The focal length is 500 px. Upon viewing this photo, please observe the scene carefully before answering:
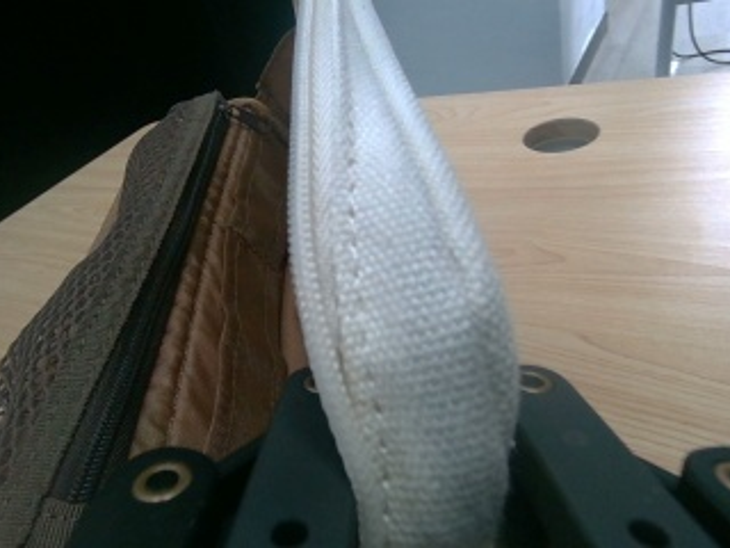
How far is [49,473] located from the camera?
8.6 centimetres

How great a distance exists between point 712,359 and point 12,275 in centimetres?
49.7

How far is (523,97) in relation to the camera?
1.340ft

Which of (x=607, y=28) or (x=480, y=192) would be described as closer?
(x=480, y=192)

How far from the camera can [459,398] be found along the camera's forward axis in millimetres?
64

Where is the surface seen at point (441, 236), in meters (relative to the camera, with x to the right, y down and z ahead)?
(0.011, -0.005, 0.071)

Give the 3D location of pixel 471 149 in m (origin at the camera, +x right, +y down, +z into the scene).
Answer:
(0.078, -0.092, 0.367)

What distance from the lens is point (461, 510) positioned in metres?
0.063

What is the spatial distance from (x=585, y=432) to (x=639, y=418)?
13.6 centimetres

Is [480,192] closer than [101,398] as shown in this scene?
No

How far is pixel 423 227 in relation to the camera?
2.82 inches

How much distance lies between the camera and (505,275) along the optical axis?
25.3cm

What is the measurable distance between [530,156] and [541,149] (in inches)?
0.60

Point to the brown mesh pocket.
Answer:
[76, 377]

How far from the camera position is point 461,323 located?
0.066 m

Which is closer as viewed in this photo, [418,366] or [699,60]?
[418,366]

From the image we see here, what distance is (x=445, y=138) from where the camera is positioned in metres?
0.391
